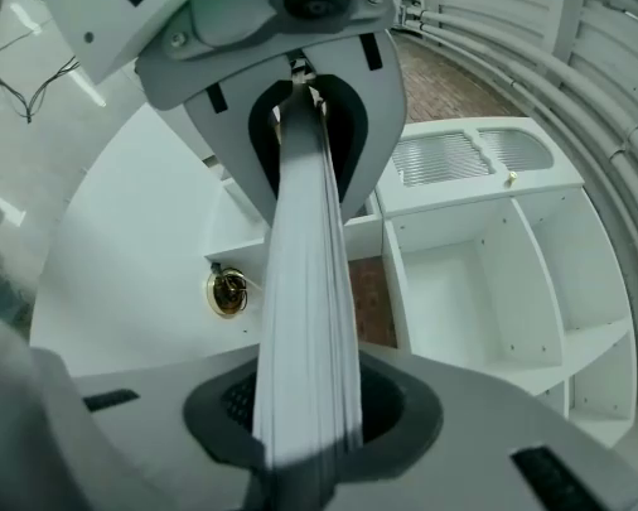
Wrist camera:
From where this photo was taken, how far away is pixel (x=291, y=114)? about 86 mm
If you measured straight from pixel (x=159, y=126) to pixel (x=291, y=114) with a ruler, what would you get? about 578 mm
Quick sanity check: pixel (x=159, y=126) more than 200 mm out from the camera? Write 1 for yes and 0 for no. 1
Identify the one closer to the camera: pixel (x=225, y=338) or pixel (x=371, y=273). pixel (x=225, y=338)
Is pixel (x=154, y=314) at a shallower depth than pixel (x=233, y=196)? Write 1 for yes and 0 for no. 1
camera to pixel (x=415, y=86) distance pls about 1024 mm
